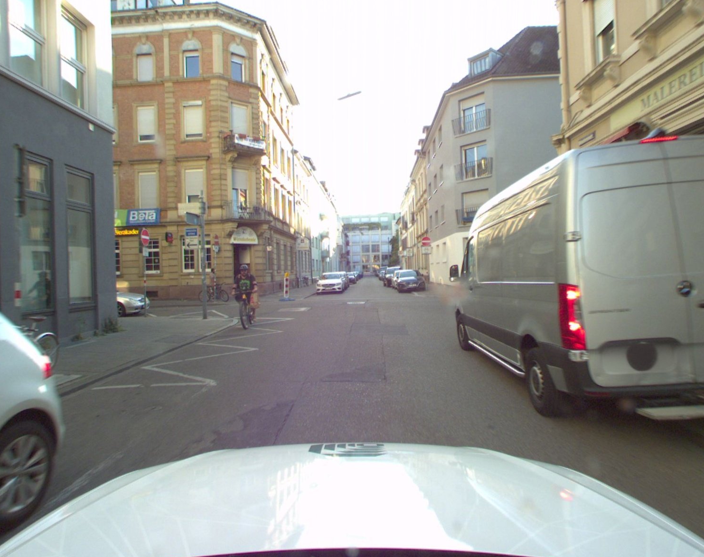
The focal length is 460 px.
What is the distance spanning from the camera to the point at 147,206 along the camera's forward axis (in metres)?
26.7

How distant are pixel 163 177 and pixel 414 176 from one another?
29344 mm

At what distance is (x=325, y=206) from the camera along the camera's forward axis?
231 ft

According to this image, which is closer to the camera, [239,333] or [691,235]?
[691,235]

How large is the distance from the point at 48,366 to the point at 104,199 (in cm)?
934

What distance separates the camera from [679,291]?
403cm

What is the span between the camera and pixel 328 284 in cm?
3100

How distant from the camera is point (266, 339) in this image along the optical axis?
10.1 m

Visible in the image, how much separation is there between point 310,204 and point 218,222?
86.8 feet

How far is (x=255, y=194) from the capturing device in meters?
27.5

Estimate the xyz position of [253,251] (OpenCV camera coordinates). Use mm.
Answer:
(-5971, -1617, 27612)

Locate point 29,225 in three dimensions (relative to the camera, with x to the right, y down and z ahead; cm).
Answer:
(-669, -107, 935)

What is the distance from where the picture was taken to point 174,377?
267 inches

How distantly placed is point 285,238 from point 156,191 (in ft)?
38.3

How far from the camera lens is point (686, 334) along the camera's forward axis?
3985 millimetres

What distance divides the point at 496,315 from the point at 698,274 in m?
2.68

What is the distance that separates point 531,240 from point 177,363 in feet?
19.9

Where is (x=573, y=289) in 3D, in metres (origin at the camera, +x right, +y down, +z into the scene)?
(1.97, 0.09, 4.16)

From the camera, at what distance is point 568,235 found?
411 cm

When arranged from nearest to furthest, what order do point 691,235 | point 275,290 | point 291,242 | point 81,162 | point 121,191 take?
point 691,235, point 81,162, point 121,191, point 275,290, point 291,242

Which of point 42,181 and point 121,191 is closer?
point 42,181

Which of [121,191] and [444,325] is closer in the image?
[444,325]

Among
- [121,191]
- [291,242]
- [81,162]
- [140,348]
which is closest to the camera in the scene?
[140,348]
